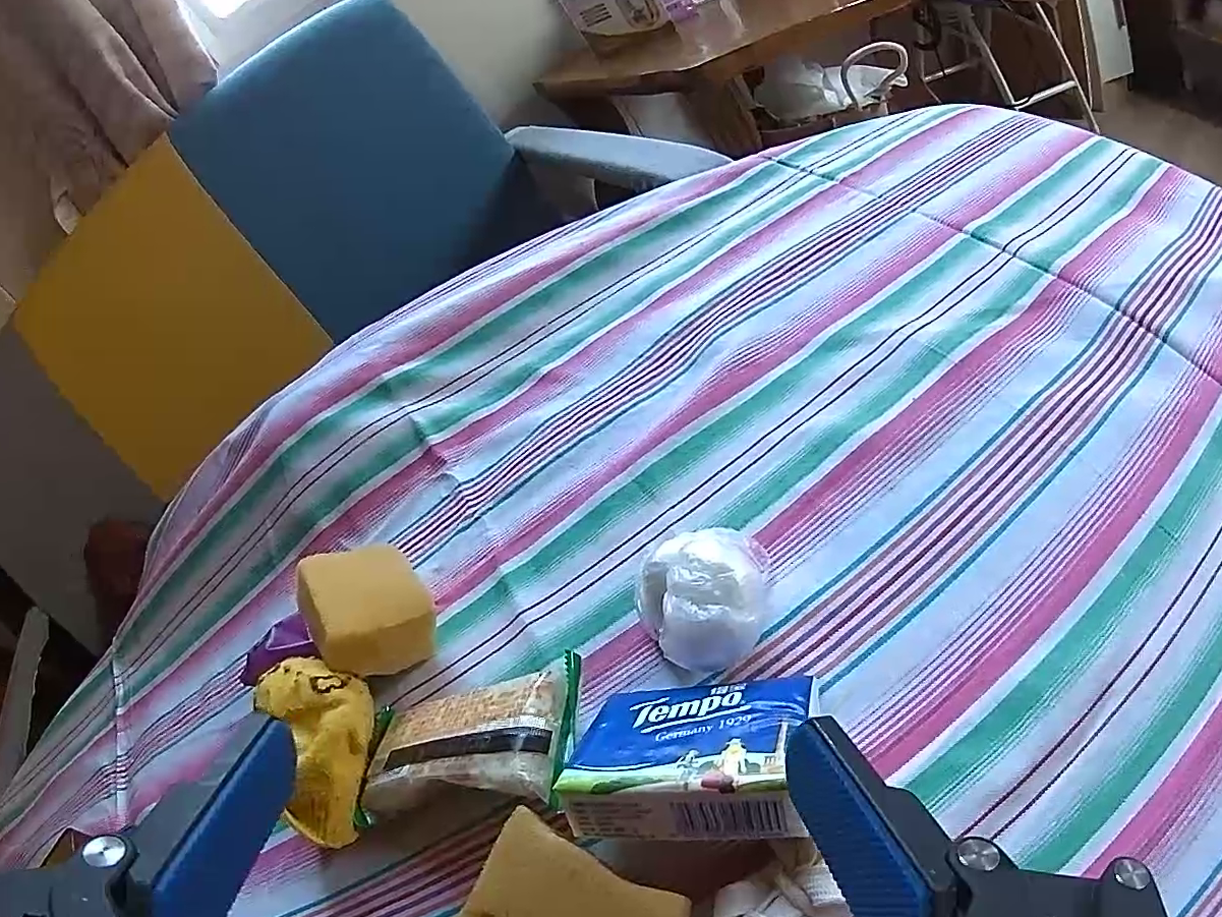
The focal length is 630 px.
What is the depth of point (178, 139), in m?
0.648
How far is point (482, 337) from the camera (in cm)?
39.8
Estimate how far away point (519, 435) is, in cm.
35.2
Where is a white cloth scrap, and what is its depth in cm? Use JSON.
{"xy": [784, 913], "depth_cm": 13.7}
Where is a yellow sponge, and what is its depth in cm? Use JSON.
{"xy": [366, 606], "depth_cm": 26.5}
